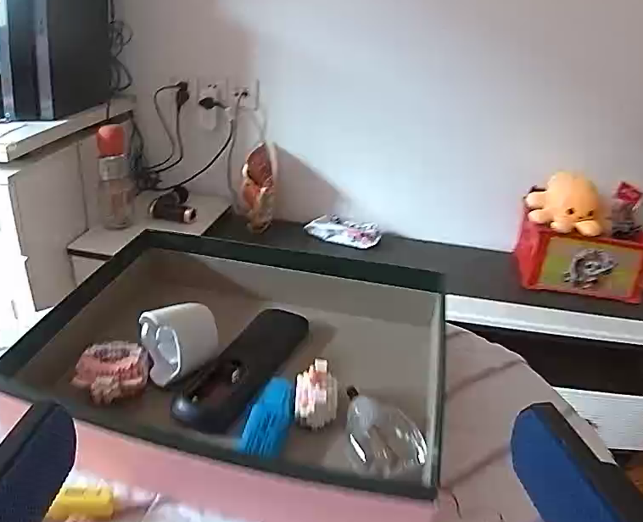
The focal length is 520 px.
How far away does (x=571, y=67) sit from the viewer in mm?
1156

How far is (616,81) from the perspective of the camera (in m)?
1.143

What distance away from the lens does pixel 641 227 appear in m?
1.280

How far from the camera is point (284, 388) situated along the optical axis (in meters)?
0.350

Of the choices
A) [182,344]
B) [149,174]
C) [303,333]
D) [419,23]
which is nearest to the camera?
[182,344]

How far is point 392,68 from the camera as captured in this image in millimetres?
1249

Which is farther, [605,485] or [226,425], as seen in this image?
[226,425]

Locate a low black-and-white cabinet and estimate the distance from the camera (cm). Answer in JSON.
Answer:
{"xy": [555, 305], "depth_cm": 113.7}

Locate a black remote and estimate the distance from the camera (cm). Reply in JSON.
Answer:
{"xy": [241, 370], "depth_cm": 36.9}

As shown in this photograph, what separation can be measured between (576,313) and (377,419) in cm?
95.5

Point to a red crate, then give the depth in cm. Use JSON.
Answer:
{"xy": [584, 263], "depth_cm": 114.0}

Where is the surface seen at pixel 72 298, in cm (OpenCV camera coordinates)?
(-19.1, 2.9, 37.1)

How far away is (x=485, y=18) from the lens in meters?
1.152

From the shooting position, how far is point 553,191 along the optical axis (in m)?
1.146

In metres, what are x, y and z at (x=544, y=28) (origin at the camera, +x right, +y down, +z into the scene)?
(0.563, -0.576, 1.131)

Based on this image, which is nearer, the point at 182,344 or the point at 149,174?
the point at 182,344

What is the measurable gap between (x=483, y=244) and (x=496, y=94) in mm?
410

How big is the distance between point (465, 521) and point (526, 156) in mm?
1174

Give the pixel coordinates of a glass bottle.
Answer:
(385,434)

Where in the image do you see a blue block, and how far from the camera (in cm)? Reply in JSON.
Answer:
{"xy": [266, 415], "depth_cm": 32.9}

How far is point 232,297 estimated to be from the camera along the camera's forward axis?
1.578 ft

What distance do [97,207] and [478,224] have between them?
39.70 inches

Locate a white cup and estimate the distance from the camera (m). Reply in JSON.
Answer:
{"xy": [177, 336], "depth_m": 0.355}
